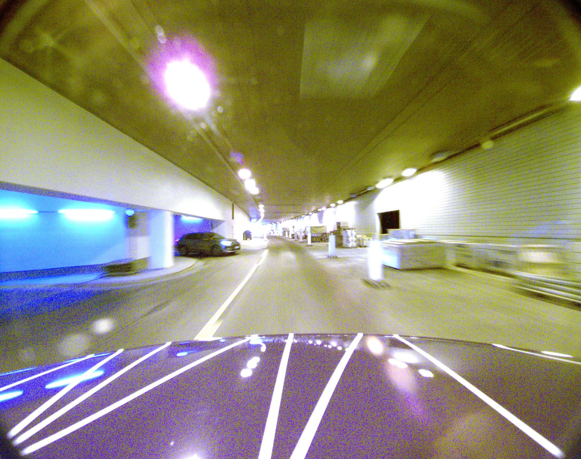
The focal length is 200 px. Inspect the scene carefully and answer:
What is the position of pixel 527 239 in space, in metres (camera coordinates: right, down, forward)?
(6.88, 0.22, 5.93)

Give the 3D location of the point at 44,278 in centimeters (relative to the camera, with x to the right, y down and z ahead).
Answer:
(-915, 173, 754)

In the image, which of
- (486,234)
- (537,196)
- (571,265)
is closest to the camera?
(571,265)

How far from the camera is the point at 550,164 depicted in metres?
5.42

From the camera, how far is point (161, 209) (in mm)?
7759

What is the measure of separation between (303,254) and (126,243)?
29.9ft

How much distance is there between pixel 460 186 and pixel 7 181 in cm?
1244

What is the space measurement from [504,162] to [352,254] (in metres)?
7.73

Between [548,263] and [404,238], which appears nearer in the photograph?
[548,263]

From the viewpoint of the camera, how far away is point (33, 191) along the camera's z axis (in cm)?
375

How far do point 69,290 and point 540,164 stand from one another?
14.1 metres

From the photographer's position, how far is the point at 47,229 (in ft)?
24.7

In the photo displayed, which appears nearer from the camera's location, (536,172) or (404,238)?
(536,172)

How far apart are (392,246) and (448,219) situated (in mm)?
3599

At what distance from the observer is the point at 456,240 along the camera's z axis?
27.2ft

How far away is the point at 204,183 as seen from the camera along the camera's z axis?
11.6 m

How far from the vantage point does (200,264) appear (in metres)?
10.6

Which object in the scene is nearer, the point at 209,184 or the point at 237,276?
the point at 237,276

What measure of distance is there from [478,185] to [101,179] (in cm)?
1182

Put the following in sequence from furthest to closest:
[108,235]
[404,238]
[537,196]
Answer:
[404,238], [108,235], [537,196]

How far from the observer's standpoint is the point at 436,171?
9396mm

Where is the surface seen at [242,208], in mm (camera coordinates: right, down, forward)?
(-6224, -2950, 25900)

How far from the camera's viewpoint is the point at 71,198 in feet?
14.5
